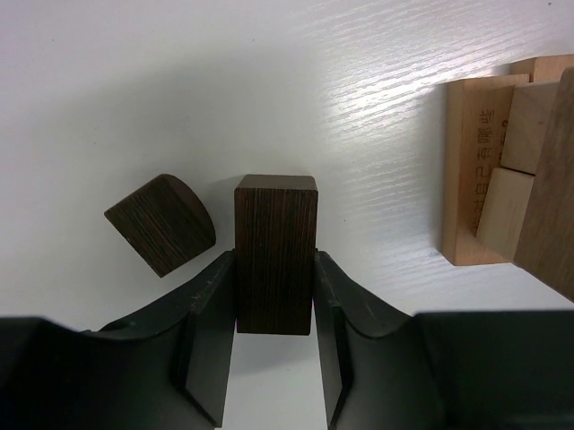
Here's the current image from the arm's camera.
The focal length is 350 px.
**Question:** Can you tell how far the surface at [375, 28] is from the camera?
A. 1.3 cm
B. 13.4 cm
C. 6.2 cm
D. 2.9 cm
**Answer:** B

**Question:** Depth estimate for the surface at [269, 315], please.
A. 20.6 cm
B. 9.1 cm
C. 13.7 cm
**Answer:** C

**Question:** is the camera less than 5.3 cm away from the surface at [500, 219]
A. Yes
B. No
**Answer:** B

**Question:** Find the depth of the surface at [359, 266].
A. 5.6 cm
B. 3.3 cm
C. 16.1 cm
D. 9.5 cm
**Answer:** C

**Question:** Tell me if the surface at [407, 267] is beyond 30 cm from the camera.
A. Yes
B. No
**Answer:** B

